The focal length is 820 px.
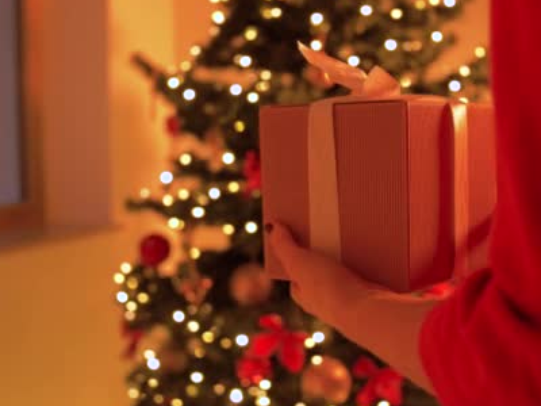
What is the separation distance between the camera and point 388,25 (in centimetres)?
179

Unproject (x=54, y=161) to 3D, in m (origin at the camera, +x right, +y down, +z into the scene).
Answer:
(-0.69, -0.13, 2.65)

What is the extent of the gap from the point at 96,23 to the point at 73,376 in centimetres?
106

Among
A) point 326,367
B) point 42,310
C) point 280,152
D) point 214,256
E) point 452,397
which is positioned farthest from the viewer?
point 42,310

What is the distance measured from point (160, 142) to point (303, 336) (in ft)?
4.27

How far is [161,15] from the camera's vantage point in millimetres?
2762

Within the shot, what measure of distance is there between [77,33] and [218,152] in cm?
96

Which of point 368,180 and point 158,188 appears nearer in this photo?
point 368,180

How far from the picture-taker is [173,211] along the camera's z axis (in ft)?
5.99

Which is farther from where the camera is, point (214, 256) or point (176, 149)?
point (176, 149)

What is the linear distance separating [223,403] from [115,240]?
92cm

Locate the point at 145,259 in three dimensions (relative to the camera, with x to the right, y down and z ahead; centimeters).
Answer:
(-28, 13, 186)

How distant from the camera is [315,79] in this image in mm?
1743

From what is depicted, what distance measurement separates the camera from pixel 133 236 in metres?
2.68

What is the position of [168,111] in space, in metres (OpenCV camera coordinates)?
(-0.34, -0.31, 2.77)

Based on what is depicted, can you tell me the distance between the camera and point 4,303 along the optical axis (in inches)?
87.5

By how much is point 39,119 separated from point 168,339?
1.04 m

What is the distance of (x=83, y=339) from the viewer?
2.47 meters

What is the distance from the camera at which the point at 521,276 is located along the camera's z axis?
0.33 m

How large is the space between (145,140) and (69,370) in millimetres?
766

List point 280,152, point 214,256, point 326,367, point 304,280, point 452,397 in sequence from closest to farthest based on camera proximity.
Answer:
point 452,397
point 304,280
point 280,152
point 326,367
point 214,256

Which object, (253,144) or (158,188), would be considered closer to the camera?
(253,144)

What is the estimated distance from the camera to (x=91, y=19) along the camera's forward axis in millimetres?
2513
